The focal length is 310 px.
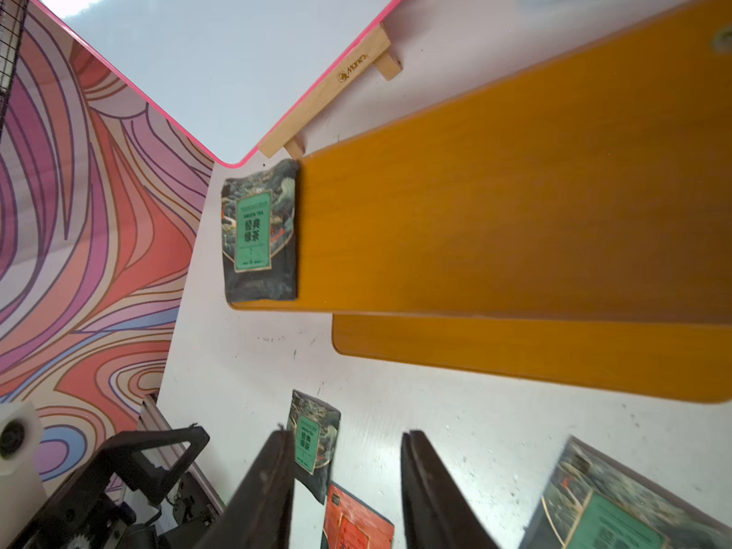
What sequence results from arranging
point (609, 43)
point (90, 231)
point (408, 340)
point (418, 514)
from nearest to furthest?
point (418, 514) → point (609, 43) → point (408, 340) → point (90, 231)

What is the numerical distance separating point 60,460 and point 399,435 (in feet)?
2.082

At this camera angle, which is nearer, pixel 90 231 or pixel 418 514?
pixel 418 514

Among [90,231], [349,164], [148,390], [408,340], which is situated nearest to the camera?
[349,164]

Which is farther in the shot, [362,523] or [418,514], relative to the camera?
[362,523]

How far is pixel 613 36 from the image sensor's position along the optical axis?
114 millimetres

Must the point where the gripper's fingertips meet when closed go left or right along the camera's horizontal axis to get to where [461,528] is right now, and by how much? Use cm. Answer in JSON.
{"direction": "right", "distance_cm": 2.2}

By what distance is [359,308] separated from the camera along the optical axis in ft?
0.536

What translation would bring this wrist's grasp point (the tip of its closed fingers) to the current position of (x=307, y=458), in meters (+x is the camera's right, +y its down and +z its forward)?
(-0.065, 0.145, 0.254)

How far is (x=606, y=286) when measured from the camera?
10.8 centimetres

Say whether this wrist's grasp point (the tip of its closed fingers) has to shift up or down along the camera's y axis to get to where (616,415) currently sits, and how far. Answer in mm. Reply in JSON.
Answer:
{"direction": "down", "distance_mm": 37}

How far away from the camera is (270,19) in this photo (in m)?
0.303

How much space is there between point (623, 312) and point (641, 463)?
167mm

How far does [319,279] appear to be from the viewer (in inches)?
7.15

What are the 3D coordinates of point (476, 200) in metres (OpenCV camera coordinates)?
(0.047, -0.030, 0.135)

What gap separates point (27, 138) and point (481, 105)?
23.83 inches

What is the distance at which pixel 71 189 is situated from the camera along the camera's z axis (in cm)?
45.8

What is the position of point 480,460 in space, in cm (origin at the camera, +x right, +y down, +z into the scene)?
(9.2, 14.1, 25.5)

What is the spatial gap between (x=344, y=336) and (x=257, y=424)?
0.625 feet

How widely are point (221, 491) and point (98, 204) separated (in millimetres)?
467

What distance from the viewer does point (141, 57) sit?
31.9 centimetres

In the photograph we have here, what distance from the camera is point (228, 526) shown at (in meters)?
0.060

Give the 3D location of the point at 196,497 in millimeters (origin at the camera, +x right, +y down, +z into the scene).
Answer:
(-252, 309, 447)

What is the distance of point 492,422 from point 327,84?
1.134 feet

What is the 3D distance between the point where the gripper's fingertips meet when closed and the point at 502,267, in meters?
0.085

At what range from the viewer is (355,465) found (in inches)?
12.58

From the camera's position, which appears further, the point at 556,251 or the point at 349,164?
the point at 349,164
